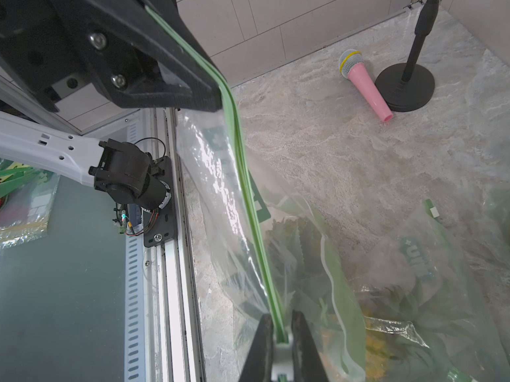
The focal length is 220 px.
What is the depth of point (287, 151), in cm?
48.1
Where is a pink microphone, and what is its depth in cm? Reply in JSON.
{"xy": [367, 87], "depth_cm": 46.1}
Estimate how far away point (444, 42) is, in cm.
49.9
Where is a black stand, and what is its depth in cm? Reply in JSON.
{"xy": [405, 87], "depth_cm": 45.9}
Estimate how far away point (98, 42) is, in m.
0.115
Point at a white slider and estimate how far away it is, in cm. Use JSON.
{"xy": [282, 352], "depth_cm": 7.5}
